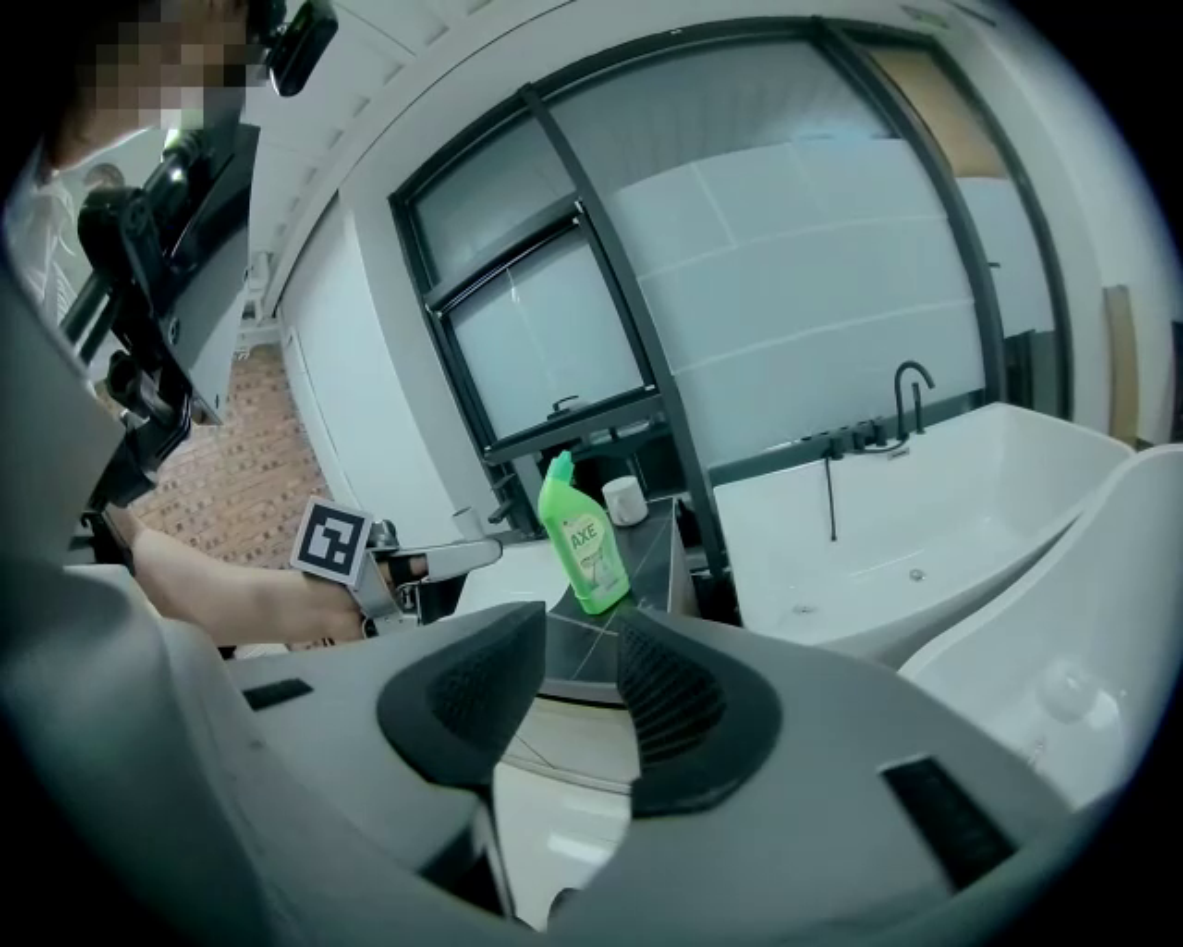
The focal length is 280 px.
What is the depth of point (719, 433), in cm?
106.8
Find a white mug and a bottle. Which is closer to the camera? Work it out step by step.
White mug: pixel (625, 504), depth ≈ 59.4 cm
Bottle: pixel (577, 524), depth ≈ 36.3 cm
Compare the depths: 36.3 < 59.4
Answer: bottle
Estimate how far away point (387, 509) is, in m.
1.36
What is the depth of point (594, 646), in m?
0.33
